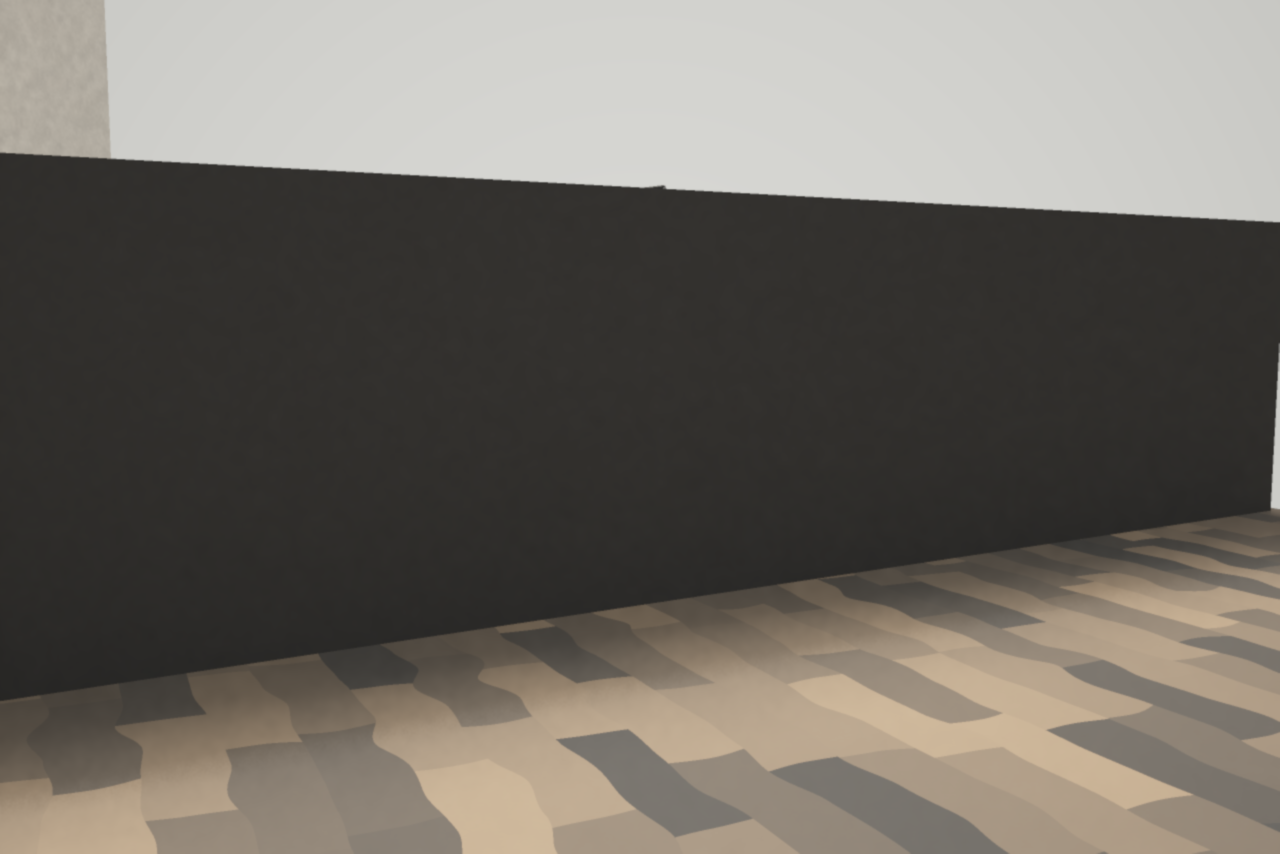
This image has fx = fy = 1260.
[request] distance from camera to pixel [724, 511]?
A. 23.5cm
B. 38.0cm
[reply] B
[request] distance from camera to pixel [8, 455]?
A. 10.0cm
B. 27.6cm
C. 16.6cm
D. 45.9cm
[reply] B
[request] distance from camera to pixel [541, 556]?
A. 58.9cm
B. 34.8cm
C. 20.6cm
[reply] B
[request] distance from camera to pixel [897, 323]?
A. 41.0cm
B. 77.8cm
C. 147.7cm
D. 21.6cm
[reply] A
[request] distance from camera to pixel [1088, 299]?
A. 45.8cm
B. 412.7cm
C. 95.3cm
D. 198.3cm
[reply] A
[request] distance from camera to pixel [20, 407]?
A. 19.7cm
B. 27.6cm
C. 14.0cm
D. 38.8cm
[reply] B
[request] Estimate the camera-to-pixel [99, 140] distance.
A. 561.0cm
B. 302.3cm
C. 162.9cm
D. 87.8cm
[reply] A
